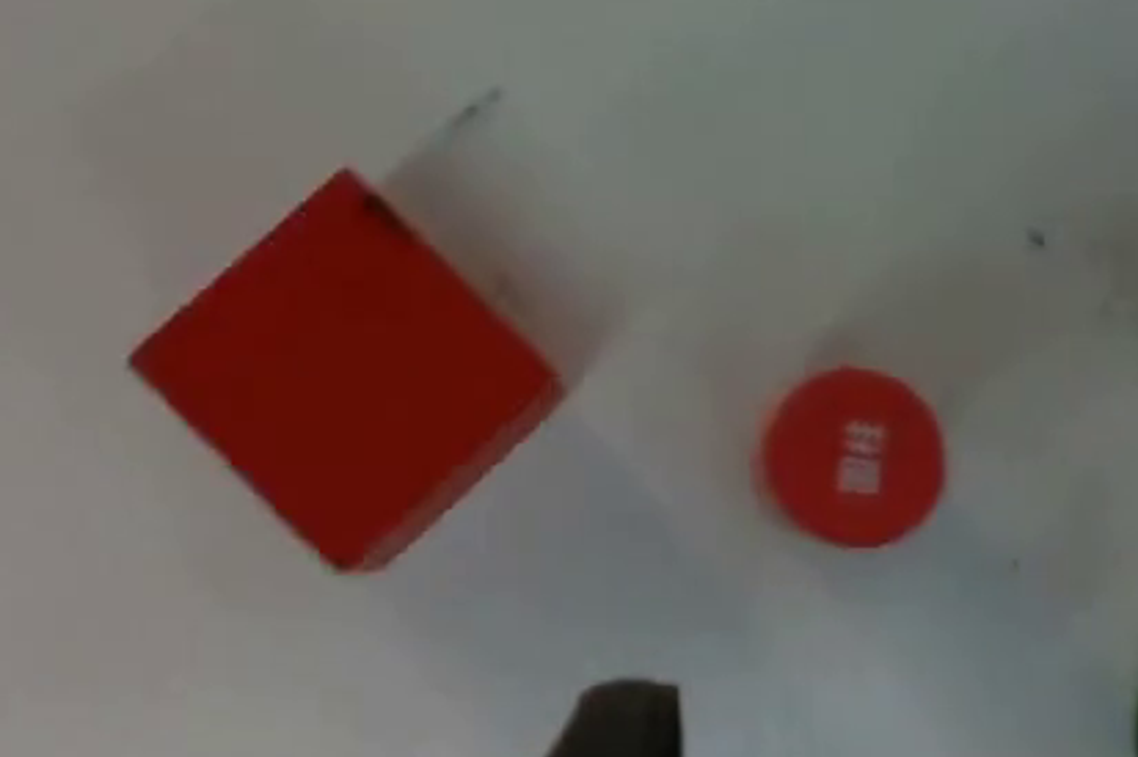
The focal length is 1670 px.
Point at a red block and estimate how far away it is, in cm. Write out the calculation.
Pixel: (340, 364)
Opposite edges: (245, 478), (453, 270)
Apparent span = √((453 - 245)² + (478 - 270)²) = 294 px
Actual span ≈ 4.5 cm
Depth = focal length · actual span / apparent span = 1670 · 4.5 / 294 = 25.6 cm
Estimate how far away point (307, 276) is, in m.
0.27
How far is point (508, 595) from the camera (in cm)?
31.1
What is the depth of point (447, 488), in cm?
27.4
